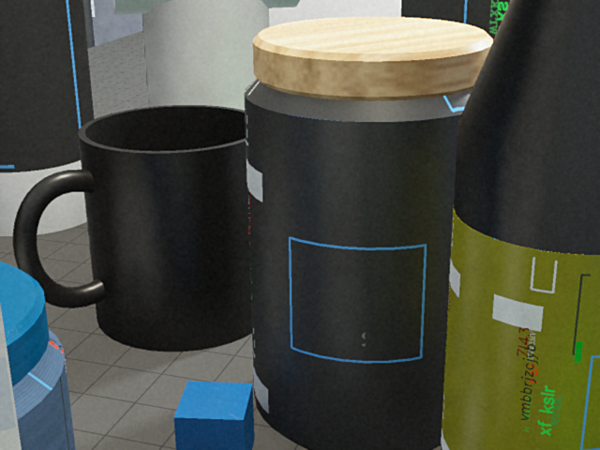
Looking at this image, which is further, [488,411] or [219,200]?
[219,200]

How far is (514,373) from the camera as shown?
232 mm

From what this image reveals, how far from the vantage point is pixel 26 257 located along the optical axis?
0.388 meters

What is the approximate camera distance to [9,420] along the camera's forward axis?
0.155m

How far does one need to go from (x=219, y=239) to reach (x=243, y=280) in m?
0.026

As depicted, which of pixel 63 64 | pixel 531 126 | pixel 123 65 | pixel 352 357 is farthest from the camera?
pixel 123 65

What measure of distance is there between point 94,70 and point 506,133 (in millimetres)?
863

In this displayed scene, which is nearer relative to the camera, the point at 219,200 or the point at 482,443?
the point at 482,443

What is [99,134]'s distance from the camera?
432mm

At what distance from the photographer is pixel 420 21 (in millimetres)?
338

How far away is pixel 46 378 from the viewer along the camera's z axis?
236mm

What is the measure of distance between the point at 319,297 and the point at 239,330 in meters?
0.121

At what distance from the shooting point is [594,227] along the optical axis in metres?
0.212

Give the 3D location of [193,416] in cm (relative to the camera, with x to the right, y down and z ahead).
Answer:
(-3.7, 6.7, 31.6)

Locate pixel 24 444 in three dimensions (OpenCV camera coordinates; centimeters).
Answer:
(-6.8, 5.5, 22.6)

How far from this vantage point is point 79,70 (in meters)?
0.541

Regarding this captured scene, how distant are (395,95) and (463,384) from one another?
0.299ft
